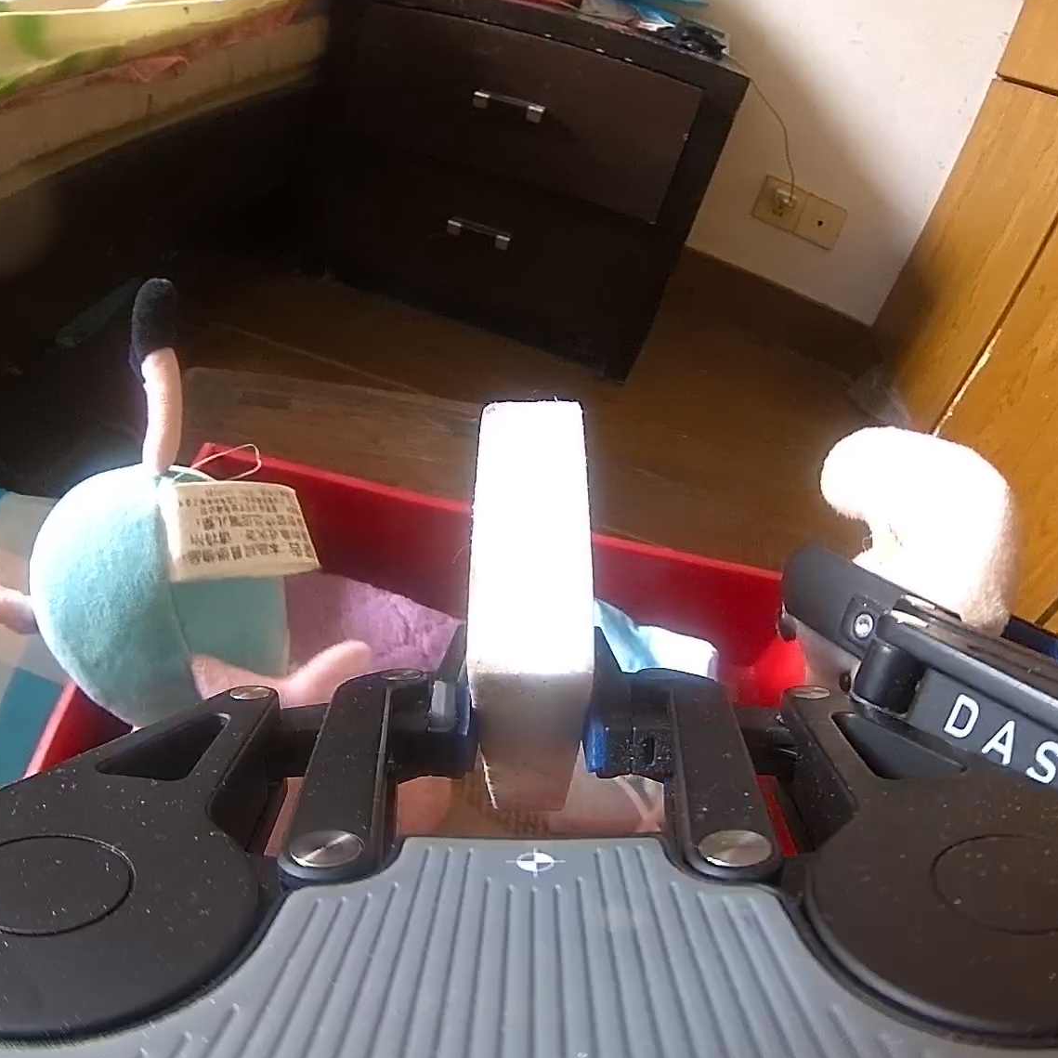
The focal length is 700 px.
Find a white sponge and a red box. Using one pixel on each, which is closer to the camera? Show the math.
White sponge: at (529, 544), depth ≈ 11.2 cm
Red box: at (685, 591), depth ≈ 29.8 cm
Comparison: 11.2 < 29.8
Answer: white sponge
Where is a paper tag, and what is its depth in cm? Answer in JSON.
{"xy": [235, 530], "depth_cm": 16.6}
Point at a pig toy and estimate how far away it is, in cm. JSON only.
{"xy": [137, 600], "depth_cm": 14.7}
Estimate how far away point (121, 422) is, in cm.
68.9
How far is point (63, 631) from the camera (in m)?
0.145
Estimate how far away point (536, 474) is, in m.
0.121
